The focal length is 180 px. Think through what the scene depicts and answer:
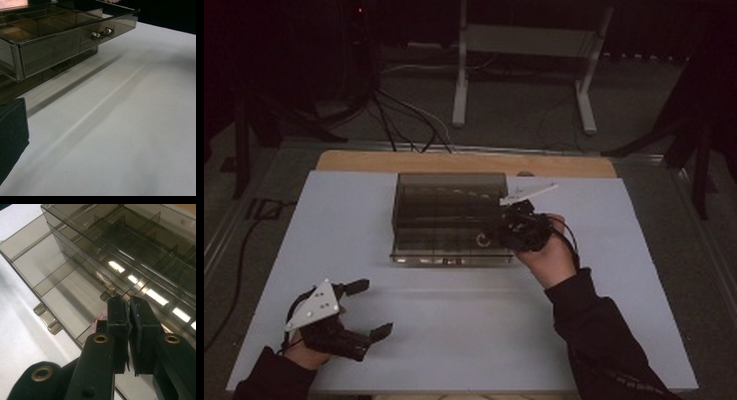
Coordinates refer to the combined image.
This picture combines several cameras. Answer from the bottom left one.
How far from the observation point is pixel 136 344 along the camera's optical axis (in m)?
0.08

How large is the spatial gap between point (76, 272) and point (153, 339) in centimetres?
23.3

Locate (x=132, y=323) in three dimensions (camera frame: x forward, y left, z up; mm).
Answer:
(86, -17, -11)

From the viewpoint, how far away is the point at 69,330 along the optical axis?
9.64 inches

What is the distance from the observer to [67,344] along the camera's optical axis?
23.6 centimetres

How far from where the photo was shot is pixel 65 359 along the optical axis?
227mm

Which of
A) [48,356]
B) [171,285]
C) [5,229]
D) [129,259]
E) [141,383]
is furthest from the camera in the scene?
[5,229]

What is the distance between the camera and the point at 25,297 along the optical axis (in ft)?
0.93

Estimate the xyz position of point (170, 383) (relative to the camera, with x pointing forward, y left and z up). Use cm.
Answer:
(6.6, -2.8, -3.1)

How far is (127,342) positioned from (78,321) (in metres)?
0.17

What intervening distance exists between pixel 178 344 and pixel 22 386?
0.06m

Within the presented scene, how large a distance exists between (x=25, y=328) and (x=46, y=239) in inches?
5.00

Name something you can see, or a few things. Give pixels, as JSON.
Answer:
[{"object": "open drawer", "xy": [58, 281]}]

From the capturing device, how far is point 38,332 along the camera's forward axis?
252 mm

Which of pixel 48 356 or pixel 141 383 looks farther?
pixel 48 356

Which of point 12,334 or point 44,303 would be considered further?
point 12,334

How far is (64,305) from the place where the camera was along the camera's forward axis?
0.869 ft

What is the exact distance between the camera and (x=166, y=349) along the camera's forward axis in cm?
6.4
